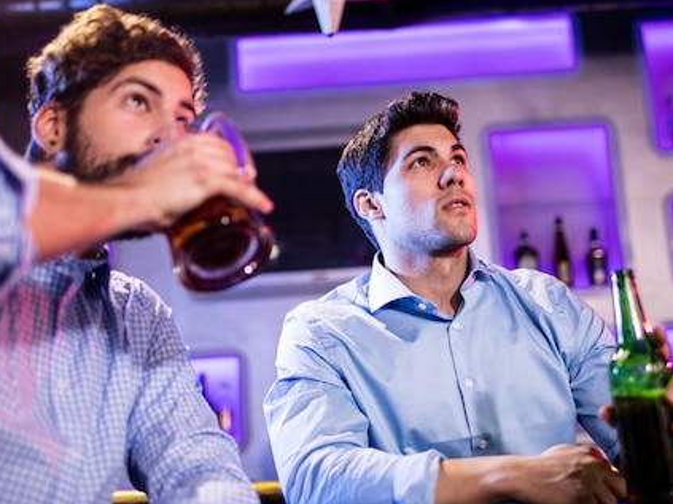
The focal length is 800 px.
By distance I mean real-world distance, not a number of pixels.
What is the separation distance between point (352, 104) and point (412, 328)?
2.05 meters

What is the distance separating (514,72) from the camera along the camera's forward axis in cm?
365

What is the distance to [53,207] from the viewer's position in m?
0.74

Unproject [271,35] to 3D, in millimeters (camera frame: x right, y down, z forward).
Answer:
(-266, -883, 3227)

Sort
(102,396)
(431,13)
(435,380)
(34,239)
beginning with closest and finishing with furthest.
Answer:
1. (34,239)
2. (102,396)
3. (435,380)
4. (431,13)

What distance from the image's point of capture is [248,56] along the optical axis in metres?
3.77

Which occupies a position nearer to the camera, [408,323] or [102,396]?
[102,396]

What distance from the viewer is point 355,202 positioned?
2.11 metres

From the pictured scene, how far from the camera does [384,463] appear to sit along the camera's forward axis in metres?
1.27

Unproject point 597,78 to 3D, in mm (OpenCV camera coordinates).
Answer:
(1185, -788, 3572)

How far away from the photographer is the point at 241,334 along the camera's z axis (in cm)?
346

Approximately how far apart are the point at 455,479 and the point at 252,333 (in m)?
2.33

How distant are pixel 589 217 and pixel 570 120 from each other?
49 centimetres

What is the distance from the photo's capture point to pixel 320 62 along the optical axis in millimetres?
3758

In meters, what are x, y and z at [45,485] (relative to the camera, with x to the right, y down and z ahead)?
(-0.34, 0.27, 0.94)

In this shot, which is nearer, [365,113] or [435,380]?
[435,380]

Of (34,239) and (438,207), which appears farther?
(438,207)

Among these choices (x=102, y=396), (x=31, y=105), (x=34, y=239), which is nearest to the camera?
(x=34, y=239)

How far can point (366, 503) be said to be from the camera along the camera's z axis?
125cm

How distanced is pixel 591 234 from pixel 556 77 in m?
0.73

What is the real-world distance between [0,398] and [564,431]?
1113 mm

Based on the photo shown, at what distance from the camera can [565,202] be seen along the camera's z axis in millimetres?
3746

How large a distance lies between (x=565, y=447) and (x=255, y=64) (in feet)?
9.63
